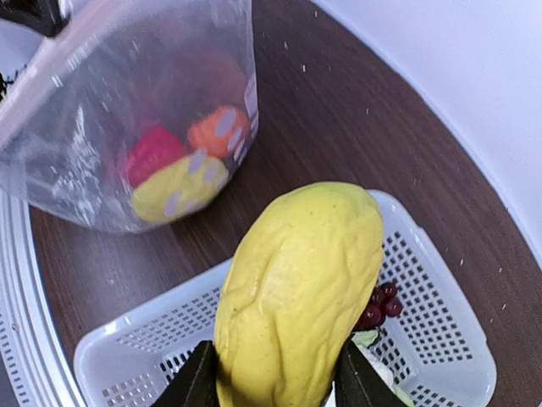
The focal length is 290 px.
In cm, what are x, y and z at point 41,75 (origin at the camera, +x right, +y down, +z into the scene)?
(-13.8, -7.4, 11.8)

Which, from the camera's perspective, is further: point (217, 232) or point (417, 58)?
point (417, 58)

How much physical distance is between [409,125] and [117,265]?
0.49m

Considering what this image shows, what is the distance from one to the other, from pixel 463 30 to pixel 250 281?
0.52 meters

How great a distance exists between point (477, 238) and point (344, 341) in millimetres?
408

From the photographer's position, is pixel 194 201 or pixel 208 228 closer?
pixel 194 201

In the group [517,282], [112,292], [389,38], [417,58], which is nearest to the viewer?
[112,292]

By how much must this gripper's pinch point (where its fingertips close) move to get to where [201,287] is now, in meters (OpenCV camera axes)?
(-0.061, 0.015, 0.130)

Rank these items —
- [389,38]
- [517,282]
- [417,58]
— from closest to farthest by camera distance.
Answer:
1. [517,282]
2. [417,58]
3. [389,38]

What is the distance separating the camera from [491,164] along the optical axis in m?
0.42

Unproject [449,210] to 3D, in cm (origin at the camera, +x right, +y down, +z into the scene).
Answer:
(26.4, 1.4, 38.2)

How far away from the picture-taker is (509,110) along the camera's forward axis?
340 mm

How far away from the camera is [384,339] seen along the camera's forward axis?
0.986 ft

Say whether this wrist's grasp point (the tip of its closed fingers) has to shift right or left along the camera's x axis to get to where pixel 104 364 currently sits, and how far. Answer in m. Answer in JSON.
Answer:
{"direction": "left", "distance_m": 0.159}

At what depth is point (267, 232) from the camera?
0.247 feet

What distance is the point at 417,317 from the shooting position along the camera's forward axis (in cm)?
27.1

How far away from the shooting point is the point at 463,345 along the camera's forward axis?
222 millimetres

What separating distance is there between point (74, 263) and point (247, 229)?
0.807ft

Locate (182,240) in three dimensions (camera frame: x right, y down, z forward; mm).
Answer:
(-115, 48, 343)

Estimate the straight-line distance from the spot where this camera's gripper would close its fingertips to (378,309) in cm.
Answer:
19.8

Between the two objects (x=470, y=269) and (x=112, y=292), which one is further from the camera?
(x=470, y=269)

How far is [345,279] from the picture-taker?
71 millimetres

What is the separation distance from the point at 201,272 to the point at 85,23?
0.28 metres

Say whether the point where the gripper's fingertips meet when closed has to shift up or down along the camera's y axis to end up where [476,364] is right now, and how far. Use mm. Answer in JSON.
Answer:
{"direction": "down", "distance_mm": 110}

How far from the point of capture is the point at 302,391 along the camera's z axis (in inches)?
2.76

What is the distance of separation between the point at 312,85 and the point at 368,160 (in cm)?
16.6

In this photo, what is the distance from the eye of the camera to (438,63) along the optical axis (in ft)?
1.40
